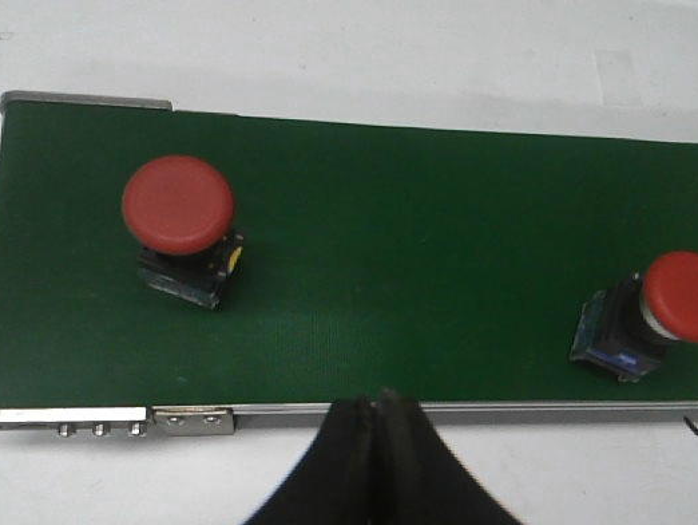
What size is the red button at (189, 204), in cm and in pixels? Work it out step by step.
Real span ≈ 4.0 cm
Edges: (122, 204), (233, 204)
Span in pixels = 233 - 122 = 111 px
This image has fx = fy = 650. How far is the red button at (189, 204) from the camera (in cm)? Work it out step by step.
Distance from the camera = focal length * real span / span in pixels = 650 * 4.0 / 111 = 23.4 cm
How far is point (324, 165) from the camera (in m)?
0.33
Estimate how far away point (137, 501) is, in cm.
33.1
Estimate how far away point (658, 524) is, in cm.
37.4
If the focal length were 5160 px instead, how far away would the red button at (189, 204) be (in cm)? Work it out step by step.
Distance from the camera = focal length * real span / span in pixels = 5160 * 4.0 / 111 = 185.9 cm
